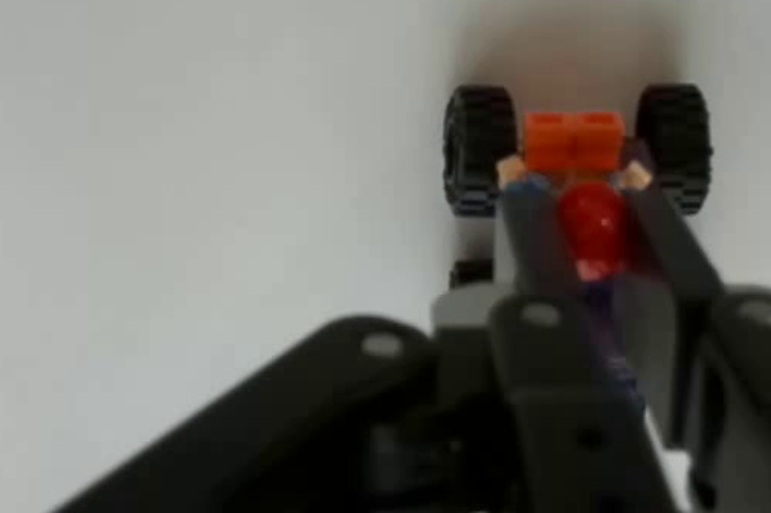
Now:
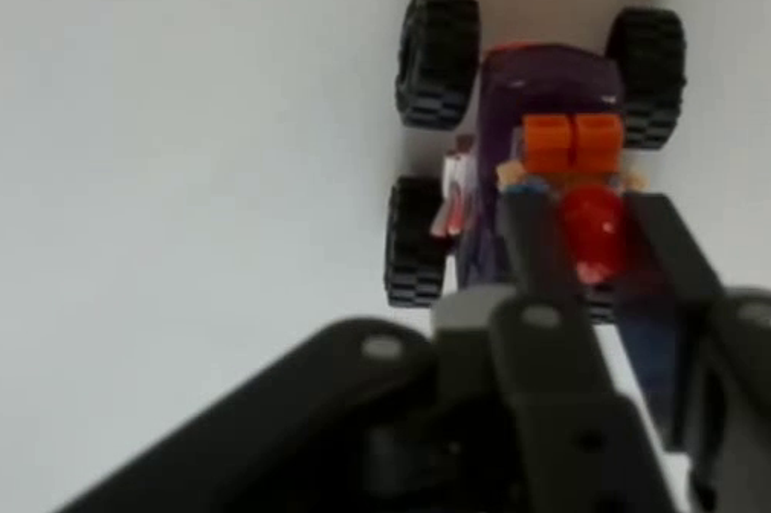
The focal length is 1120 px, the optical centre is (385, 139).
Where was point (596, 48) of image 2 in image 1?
[625, 127]
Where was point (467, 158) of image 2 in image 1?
hidden
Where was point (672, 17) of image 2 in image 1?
[693, 90]
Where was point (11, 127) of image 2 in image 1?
[93, 251]
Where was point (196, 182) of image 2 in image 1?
[266, 284]
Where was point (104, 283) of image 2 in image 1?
[190, 385]
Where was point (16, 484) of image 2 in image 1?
out of view
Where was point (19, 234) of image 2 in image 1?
[108, 348]
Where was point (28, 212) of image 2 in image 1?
[115, 328]
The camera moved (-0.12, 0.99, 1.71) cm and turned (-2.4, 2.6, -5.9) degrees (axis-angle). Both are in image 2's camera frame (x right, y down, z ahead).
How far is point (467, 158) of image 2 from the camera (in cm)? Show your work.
In image 1: hidden, so can't triangulate
Estimated depth: about 20.5 cm
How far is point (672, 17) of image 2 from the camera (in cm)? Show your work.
In image 1: (693, 90)
Lens distortion: small
Without the rotation = (693, 90) rotated by (2.4, -2.6, 5.9) degrees = (645, 73)
Shift in y = 73 - 17 = 56 px
Pixels from centre = 73 - 139 = -66 px
Depth = (focal length * move down - pixels from centre * move ahead) / shift = (1120 * 0.99 - (-66) * 1.71) / 56 = (1108.8 - (-112.86)) / 56 = 1221.66 / 56 = 21.8 cm
